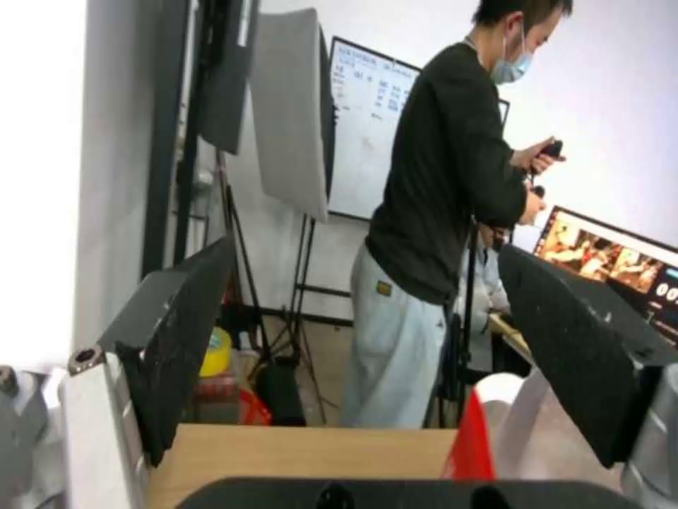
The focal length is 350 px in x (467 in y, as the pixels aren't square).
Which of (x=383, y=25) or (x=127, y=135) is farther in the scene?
(x=383, y=25)

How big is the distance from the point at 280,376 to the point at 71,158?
1716mm

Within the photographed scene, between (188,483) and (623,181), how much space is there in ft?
12.316

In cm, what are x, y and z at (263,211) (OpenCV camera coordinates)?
(-59.6, -25.4, 278.0)

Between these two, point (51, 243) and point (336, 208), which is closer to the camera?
point (51, 243)

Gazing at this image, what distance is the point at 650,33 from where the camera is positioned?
9.050ft

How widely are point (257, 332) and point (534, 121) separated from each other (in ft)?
8.280

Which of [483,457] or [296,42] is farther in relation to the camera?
[296,42]

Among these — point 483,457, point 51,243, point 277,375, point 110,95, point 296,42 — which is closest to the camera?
point 483,457

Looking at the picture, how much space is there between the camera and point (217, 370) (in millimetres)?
852

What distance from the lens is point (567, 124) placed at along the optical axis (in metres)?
2.844

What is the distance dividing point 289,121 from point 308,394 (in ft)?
4.089

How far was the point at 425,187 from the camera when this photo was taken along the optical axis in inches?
42.22

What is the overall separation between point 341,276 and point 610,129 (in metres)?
2.451

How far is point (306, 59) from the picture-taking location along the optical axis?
140.7 cm

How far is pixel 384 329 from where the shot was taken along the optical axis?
3.690ft

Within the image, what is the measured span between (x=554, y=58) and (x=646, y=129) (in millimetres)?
1005

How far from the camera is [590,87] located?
2.796 m

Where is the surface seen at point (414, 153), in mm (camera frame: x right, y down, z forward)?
(242, -234, 1086)

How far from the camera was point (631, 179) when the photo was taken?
9.849 feet

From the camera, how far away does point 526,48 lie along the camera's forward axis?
42.21 inches

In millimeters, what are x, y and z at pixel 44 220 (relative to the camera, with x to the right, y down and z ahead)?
(-441, -36, 514)

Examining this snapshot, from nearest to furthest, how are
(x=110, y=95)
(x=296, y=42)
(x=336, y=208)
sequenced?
(x=110, y=95), (x=296, y=42), (x=336, y=208)
